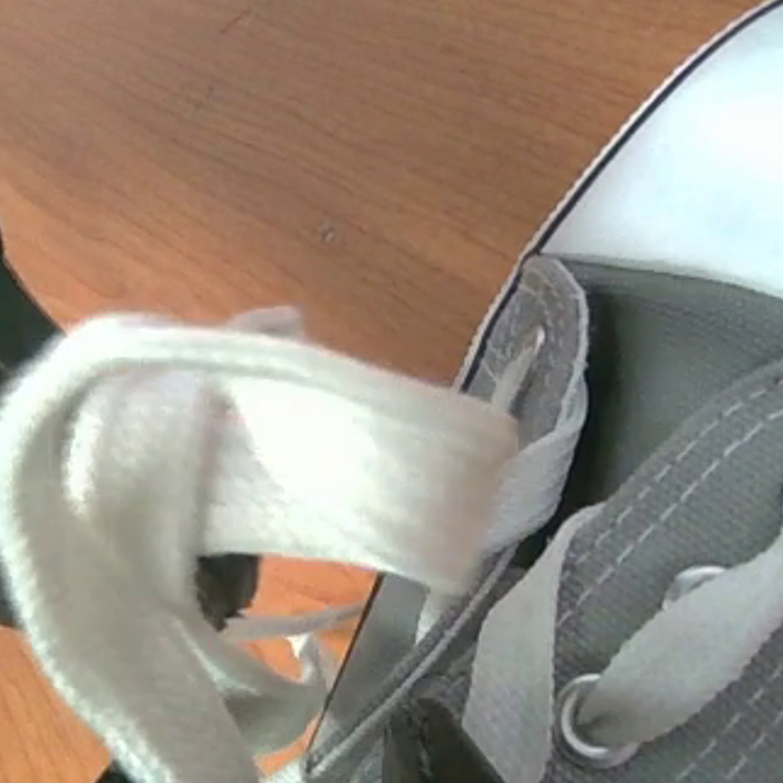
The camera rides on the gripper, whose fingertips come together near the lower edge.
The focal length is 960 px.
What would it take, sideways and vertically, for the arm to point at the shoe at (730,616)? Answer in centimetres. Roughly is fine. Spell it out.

right four centimetres, up one centimetre

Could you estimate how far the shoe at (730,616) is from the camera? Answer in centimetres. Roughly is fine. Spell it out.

nine centimetres

